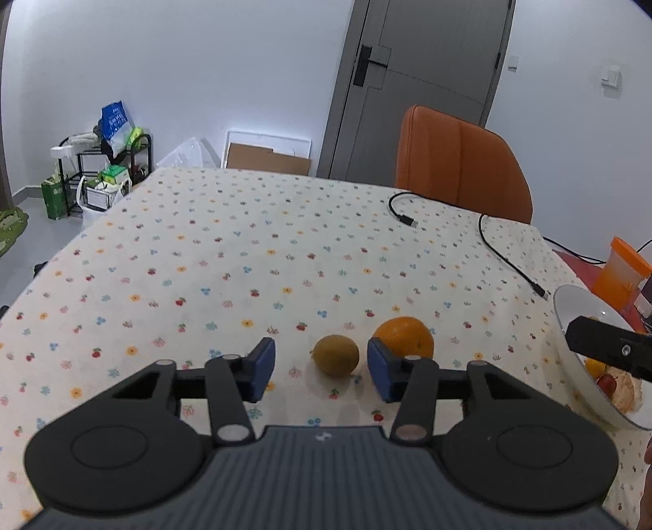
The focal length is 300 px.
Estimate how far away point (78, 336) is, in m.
0.15
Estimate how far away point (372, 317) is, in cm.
22.9
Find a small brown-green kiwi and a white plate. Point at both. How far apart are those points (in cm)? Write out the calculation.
Small brown-green kiwi: at (336, 356), depth ≈ 17.2 cm
White plate: at (571, 301), depth ≈ 26.2 cm
Offset in the image plane ≈ 27.9 cm
Depth offset = 26.2 − 17.2 = 9.0 cm
Total distance = √(offset in the image plane² + depth offset²) = √(27.9² + 9.0²) = 29.3 cm
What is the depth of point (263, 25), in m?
1.14
